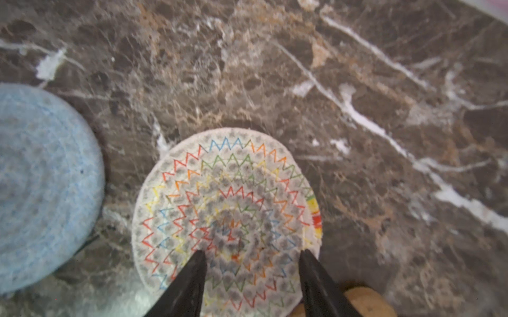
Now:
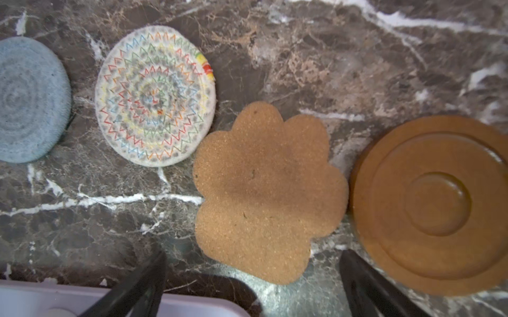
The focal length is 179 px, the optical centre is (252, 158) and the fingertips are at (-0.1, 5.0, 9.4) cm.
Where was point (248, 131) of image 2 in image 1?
out of view
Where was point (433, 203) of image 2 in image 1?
out of view
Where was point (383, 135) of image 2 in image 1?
out of view
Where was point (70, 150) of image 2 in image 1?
[69, 291]
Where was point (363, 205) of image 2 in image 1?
out of view
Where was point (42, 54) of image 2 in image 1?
[75, 134]
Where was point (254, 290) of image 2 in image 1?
out of view
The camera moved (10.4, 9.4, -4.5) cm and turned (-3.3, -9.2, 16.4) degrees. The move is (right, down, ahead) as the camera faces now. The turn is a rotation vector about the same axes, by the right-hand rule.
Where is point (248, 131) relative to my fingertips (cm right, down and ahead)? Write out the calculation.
In image 1: out of view, so can't triangulate
Estimated depth ≈ 13.4 cm
Right of the camera = (x - centre x) × depth / focal length = (248 - 252) × 13.4 / 179 = -0.3 cm
Down from the camera = (y - centre y) × depth / focal length = (131 - 158) × 13.4 / 179 = -2.0 cm
Offset = (right, down, depth) - fingertips = (-0.3, -2.0, 13.4) - (-0.1, 5.0, 9.4) = (-0.2, -7.0, 4.0) cm
Would the fingertips close on that exact spot? no
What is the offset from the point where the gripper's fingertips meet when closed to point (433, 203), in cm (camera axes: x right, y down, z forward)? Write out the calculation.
In image 1: out of view, so can't triangulate
Estimated depth ≈ 11.8 cm
Right of the camera ≈ 12.0 cm
Down from the camera ≈ 2.8 cm
Offset = (right, down, depth) - fingertips = (12.0, 2.8, 11.8) - (-0.1, 5.0, 9.4) = (12.1, -2.2, 2.4) cm
Would the fingertips close on that exact spot? no
